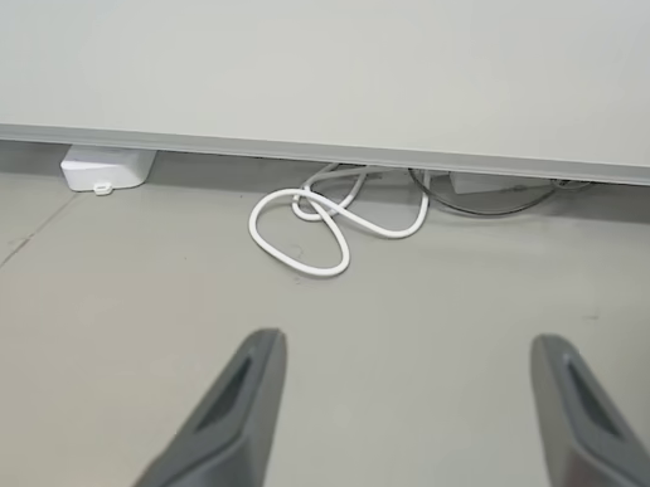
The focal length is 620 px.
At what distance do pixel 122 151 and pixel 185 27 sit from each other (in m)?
0.221

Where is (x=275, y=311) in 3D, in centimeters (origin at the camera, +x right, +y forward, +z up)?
(-4.7, 59.6, -6.6)

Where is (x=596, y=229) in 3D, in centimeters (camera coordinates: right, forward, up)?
(28.8, 63.2, 1.7)

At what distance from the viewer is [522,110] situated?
578mm

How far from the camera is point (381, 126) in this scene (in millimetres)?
635

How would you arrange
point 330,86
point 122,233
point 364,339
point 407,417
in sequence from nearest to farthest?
1. point 407,417
2. point 364,339
3. point 330,86
4. point 122,233

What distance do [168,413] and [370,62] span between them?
36.2 centimetres

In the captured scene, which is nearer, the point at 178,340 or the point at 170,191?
the point at 178,340

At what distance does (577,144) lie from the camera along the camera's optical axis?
1.906 ft

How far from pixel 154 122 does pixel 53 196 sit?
0.179m

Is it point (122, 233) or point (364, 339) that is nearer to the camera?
point (364, 339)

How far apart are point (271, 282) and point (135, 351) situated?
141mm

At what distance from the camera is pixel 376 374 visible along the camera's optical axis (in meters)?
0.520

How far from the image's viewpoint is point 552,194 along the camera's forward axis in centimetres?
68.0

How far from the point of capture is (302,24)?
0.595m

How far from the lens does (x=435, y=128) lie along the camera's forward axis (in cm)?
61.8

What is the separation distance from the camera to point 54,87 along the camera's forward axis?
73.0 cm

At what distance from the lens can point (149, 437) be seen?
1.644ft

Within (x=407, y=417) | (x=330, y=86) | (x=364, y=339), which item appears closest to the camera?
(x=407, y=417)

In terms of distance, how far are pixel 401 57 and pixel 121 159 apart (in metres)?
0.380

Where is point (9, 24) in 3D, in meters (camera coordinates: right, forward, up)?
(-0.316, 0.696, 0.219)

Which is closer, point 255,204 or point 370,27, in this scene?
point 370,27

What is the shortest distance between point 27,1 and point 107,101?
0.113 meters
